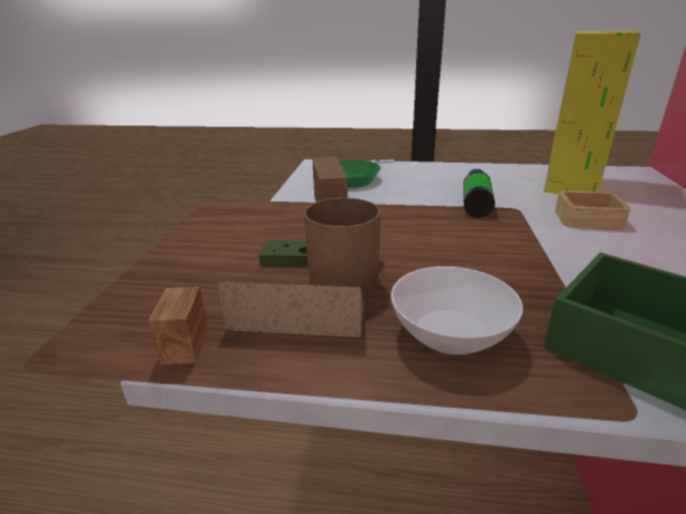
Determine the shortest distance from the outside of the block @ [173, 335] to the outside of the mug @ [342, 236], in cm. 12.0
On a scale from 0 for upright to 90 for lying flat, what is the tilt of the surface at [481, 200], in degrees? 0
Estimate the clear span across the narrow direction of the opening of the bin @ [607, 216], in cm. 5.8
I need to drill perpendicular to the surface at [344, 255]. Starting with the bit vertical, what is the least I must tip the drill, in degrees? 89
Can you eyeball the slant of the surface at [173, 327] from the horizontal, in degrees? 90
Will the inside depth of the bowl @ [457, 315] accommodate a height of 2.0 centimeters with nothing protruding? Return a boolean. True
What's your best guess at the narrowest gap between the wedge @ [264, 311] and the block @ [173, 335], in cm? 1.9
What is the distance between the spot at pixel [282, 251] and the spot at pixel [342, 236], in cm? 13.5
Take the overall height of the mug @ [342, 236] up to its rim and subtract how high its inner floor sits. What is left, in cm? 8.5
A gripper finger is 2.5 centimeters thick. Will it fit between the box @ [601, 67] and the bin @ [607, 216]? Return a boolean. True
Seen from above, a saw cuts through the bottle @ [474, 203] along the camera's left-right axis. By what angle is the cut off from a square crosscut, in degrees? 14
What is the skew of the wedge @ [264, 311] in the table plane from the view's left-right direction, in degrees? 6
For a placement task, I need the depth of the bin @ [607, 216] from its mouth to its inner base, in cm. 2.4
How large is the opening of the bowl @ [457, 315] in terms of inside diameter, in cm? 11.3
